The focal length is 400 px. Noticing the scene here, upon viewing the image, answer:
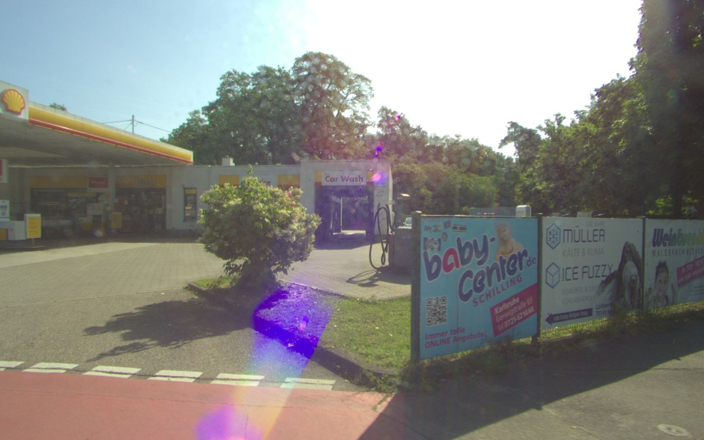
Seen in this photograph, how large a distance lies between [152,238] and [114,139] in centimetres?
698

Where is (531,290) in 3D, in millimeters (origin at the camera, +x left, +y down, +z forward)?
(-2167, 818, 4885)

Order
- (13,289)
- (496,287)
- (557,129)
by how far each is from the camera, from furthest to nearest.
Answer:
(557,129) > (13,289) > (496,287)

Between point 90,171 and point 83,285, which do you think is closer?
point 83,285

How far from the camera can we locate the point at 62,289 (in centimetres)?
913

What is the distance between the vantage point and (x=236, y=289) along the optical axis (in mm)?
8343

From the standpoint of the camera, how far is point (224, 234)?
7376 mm

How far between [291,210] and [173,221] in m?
21.2

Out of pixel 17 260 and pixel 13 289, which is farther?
pixel 17 260

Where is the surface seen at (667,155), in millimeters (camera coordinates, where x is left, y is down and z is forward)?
(-9903, -1942, 12903)

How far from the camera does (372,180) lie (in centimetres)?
2292

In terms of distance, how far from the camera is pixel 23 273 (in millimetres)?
11093

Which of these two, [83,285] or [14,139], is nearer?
[83,285]

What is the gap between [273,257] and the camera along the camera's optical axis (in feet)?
25.0

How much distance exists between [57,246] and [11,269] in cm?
740

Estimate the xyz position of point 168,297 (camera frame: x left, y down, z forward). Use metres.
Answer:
(3.83, 1.57, 8.15)

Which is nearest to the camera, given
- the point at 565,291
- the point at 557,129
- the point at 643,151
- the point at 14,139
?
the point at 565,291

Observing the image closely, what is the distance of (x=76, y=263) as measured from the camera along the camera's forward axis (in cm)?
1315

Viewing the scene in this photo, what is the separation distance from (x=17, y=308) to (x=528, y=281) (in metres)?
8.73

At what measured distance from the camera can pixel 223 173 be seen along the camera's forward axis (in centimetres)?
2612

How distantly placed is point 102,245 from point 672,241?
21481mm

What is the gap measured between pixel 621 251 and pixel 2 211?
868 inches

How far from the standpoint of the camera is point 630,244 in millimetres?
6002
